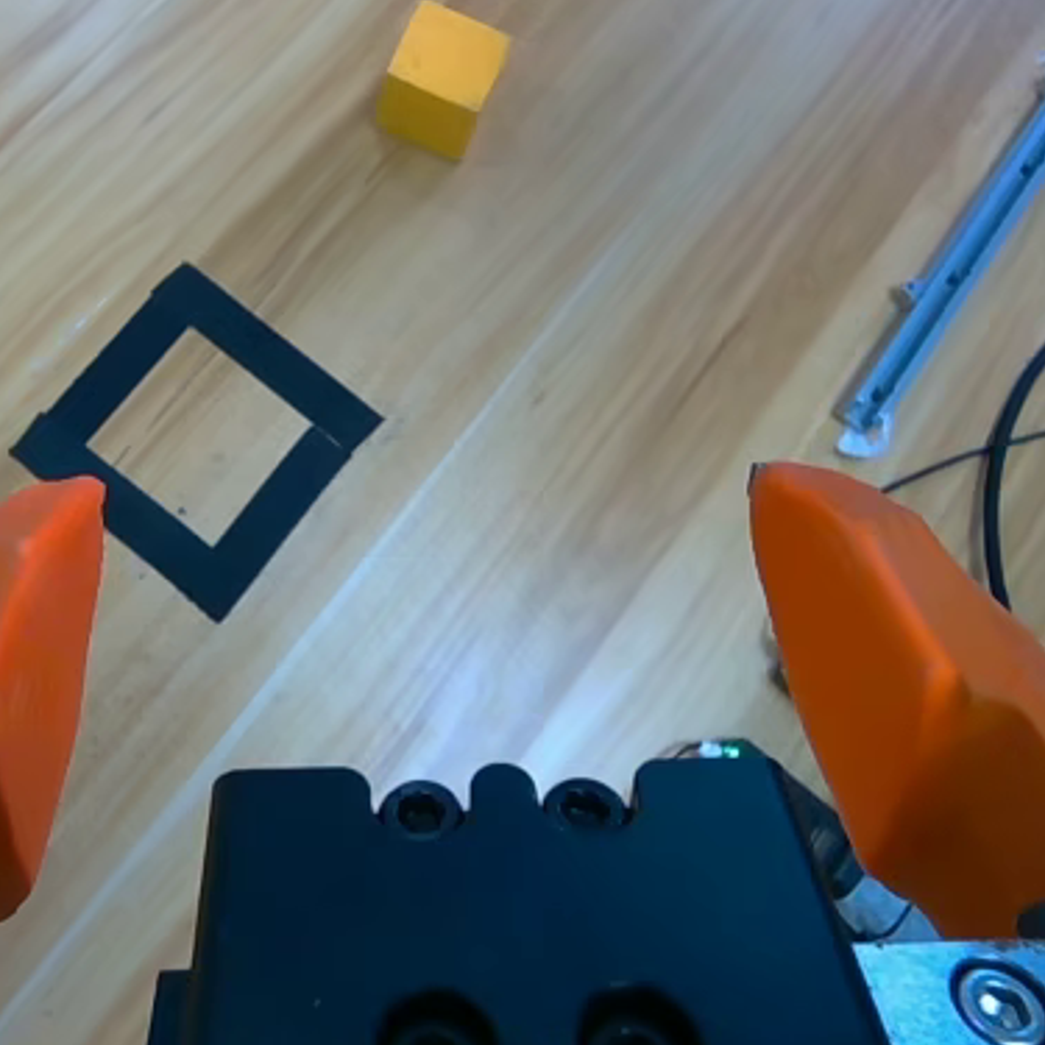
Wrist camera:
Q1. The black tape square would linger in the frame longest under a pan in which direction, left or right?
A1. left

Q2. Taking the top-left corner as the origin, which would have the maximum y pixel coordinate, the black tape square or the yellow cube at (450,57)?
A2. the black tape square

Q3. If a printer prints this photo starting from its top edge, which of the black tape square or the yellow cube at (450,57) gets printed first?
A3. the yellow cube

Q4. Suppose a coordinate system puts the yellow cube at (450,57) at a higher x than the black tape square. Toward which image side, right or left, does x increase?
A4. right

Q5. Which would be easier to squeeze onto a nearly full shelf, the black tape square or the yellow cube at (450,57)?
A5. the yellow cube

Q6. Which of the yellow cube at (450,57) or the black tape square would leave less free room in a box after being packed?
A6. the black tape square

